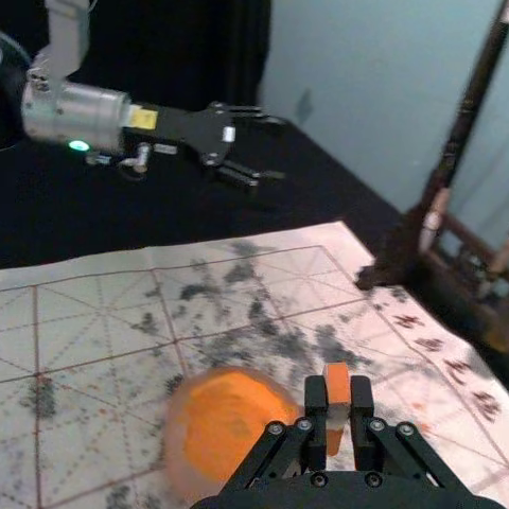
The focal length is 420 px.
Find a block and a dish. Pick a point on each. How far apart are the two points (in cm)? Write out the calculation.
Block: at (338, 401), depth ≈ 14.7 cm
Dish: at (227, 427), depth ≈ 28.0 cm
Offset across the image ≈ 9.4 cm
Depth offset = 28.0 − 14.7 = 13.3 cm
Straight-line distance = √(offset across the image² + depth offset²) = √(9.4² + 13.3²) = 16.3 cm
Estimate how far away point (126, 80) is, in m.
0.83
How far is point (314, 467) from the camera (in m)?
0.14
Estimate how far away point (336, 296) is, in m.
0.43
